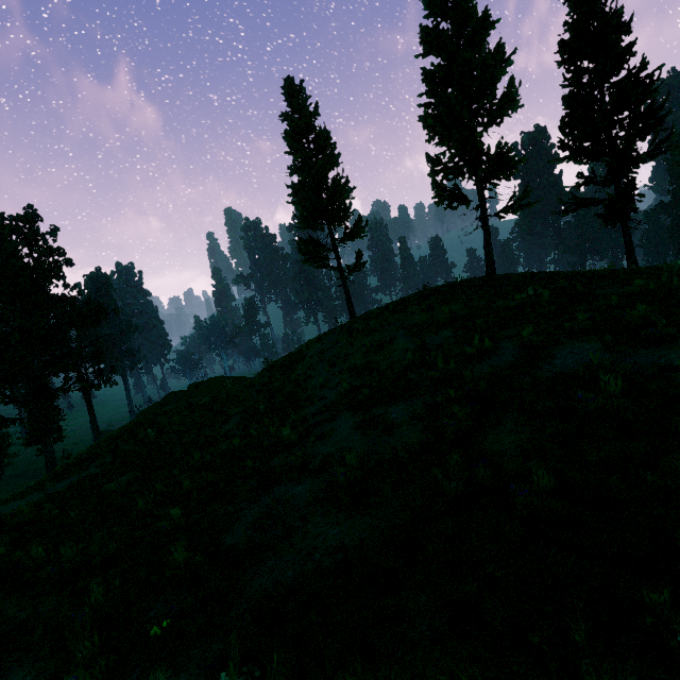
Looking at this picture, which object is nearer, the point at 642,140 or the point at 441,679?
the point at 441,679

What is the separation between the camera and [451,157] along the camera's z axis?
15781 mm

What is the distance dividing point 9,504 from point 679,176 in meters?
114

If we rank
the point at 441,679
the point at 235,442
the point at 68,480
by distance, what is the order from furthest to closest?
the point at 68,480
the point at 235,442
the point at 441,679

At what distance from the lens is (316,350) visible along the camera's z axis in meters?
19.6

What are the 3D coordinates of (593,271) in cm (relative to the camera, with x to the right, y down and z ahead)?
(1122, -303, 1505)

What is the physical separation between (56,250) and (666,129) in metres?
51.2

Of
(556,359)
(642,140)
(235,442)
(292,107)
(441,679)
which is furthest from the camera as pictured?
(292,107)

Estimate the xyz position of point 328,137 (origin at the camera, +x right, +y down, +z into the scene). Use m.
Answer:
(-0.71, -12.89, 21.66)

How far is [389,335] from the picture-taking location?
1498cm

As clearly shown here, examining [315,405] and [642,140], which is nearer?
[315,405]

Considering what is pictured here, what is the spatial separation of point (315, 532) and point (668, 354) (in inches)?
232

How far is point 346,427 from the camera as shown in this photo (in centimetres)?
792

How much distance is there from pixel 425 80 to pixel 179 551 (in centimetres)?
1996

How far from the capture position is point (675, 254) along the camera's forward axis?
74312 millimetres

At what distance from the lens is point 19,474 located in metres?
51.1

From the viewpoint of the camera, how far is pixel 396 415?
7090 mm

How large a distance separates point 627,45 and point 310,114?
16.8 meters

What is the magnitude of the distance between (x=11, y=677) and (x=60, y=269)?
45.2m

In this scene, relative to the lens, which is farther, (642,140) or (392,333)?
(642,140)

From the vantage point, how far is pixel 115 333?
7781cm

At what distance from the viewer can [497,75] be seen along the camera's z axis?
587 inches

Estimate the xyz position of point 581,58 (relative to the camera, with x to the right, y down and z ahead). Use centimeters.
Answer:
(1339, -1556, 1883)
